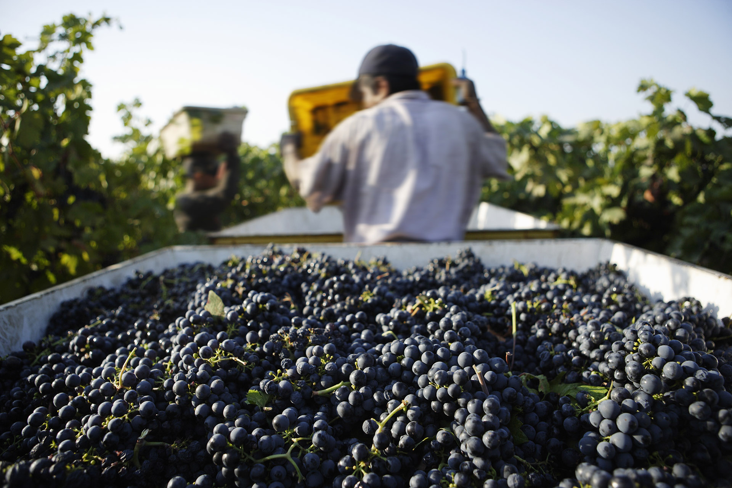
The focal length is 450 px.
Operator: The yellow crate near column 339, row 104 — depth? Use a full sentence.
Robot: The estimated depth of the yellow crate near column 339, row 104 from the camera is 1.61m.
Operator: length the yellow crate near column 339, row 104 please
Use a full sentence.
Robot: The estimate for the length of the yellow crate near column 339, row 104 is 0.60m.
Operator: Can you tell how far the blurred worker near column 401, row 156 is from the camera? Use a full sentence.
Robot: From the look of it, the blurred worker near column 401, row 156 is 1.43m from the camera.
